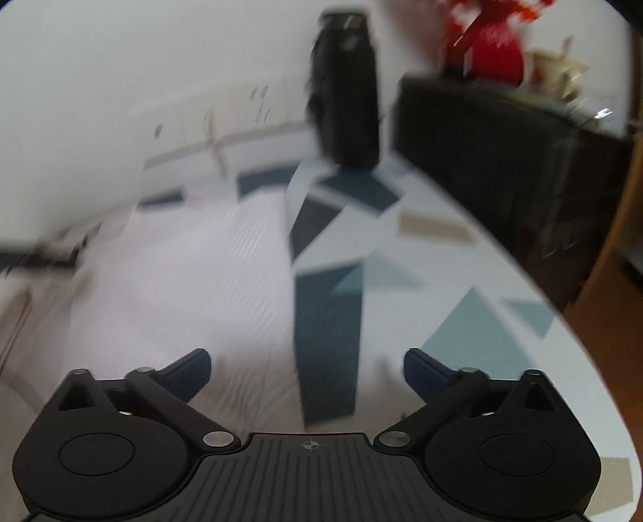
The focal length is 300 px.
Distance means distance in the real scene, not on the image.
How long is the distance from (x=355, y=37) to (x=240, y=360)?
0.41 metres

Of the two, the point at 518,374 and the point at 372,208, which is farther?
the point at 372,208

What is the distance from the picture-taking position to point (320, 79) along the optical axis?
379 millimetres

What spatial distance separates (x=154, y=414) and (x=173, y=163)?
0.48 metres

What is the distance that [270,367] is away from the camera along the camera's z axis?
20.5 centimetres

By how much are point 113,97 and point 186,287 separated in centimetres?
36.5

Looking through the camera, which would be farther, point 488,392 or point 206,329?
point 206,329

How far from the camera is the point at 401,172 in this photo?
426 millimetres

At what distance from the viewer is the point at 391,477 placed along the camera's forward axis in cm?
4.6

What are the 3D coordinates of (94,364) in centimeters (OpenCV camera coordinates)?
(-19.1, 7.5, 20.5)

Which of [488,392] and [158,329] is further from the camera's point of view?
[158,329]

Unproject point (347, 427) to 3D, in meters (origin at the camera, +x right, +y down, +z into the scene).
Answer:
(0.022, 0.092, 0.172)

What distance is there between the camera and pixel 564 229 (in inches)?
10.98

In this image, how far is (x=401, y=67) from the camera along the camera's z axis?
1.332 feet

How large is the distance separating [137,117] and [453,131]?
0.48 metres

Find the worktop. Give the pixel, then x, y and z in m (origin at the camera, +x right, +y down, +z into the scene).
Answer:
(462, 313), at (0.124, 0.028, 0.226)

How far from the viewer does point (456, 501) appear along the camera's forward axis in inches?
1.48

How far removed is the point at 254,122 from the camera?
1.425ft
